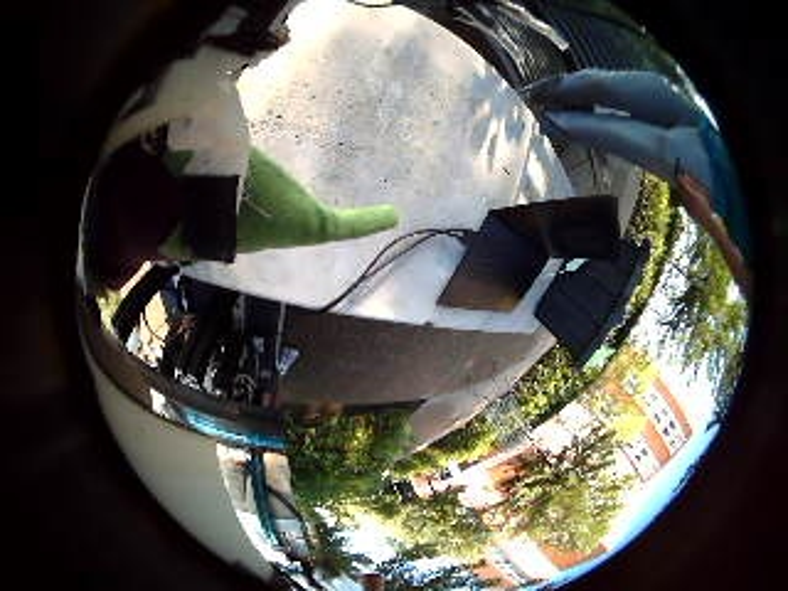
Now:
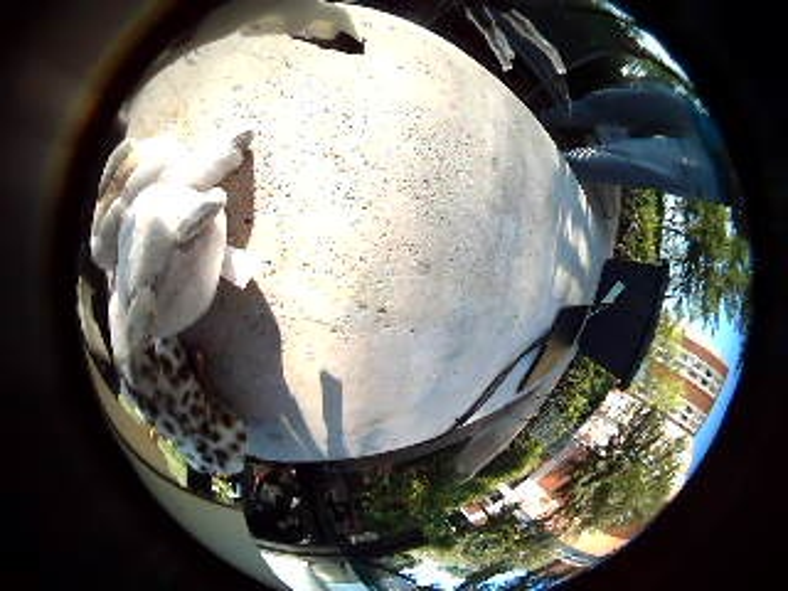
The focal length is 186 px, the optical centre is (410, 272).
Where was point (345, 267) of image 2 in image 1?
[270, 91]
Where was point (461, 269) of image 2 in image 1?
[341, 103]
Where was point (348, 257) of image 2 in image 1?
[272, 86]
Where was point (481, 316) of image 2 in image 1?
[361, 149]
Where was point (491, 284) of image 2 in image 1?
[372, 124]
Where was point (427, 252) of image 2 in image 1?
[316, 88]
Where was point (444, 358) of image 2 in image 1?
[322, 175]
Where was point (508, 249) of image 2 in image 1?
[394, 104]
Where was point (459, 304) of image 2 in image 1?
[337, 128]
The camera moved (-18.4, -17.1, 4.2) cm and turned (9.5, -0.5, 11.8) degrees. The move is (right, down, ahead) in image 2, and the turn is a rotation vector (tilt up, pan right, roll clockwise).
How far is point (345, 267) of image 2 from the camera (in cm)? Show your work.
In image 1: (270, 91)
Lens distortion: too large to triangulate
Estimated depth ≈ 13.1 cm
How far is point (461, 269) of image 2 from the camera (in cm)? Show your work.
In image 1: (341, 103)
Lens distortion: too large to triangulate
Estimated depth ≈ 17.9 cm
